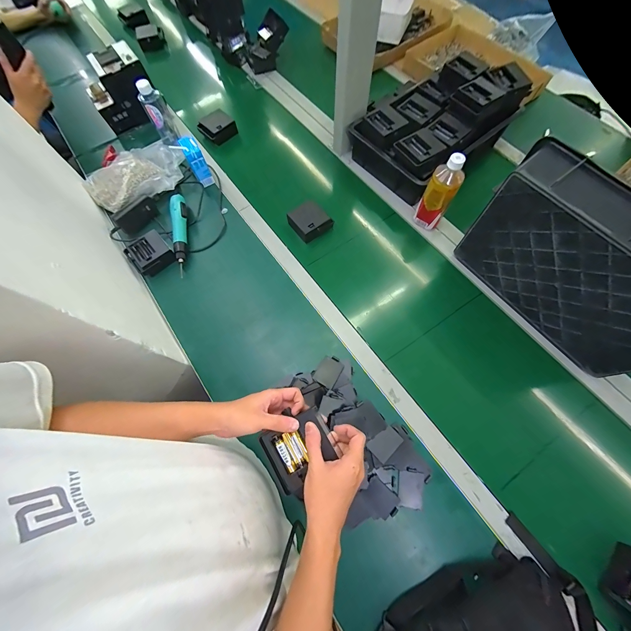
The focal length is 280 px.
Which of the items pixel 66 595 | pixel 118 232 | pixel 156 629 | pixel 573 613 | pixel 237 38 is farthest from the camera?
pixel 237 38

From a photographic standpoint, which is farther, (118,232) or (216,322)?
(118,232)

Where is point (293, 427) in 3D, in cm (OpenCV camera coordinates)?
(-3.0, 15.4, 38.4)

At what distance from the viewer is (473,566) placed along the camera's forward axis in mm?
476

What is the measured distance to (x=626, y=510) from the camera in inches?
18.77

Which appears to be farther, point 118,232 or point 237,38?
point 237,38

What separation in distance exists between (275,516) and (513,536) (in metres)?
0.430

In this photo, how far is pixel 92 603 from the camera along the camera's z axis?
167mm

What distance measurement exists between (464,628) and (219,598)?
1.335 ft

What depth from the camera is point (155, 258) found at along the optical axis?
0.676m

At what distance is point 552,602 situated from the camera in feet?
1.383

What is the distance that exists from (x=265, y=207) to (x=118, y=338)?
76.5 cm

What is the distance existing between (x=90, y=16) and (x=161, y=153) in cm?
121.9

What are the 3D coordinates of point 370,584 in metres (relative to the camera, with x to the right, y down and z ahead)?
(0.094, 0.462, 0.478)

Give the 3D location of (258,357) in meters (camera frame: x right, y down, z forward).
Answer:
(-0.125, 0.093, 0.613)

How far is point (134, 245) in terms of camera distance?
69.2 centimetres

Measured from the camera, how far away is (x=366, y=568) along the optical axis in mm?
488

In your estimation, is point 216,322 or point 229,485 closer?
point 229,485

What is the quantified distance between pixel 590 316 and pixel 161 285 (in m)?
0.890

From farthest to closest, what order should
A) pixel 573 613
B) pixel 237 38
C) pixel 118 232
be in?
pixel 237 38 > pixel 118 232 > pixel 573 613

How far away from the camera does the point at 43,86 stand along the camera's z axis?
79.3 centimetres

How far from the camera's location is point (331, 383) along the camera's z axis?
572 mm

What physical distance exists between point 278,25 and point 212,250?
87.2cm
